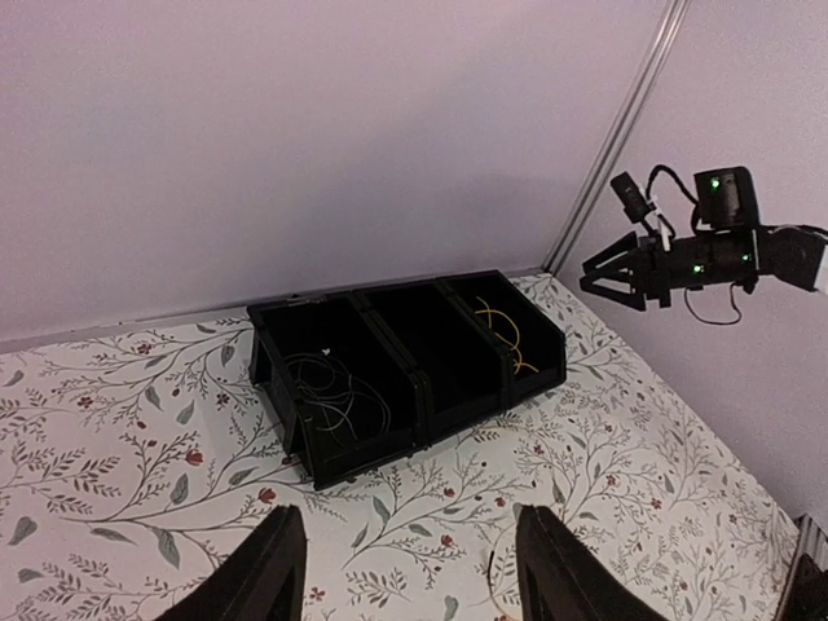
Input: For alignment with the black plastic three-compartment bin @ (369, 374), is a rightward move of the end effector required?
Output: no
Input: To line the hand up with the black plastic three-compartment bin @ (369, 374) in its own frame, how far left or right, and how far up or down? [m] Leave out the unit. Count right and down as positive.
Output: -0.045, 0.181
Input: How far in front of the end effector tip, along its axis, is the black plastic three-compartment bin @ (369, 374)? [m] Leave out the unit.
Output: 0.326
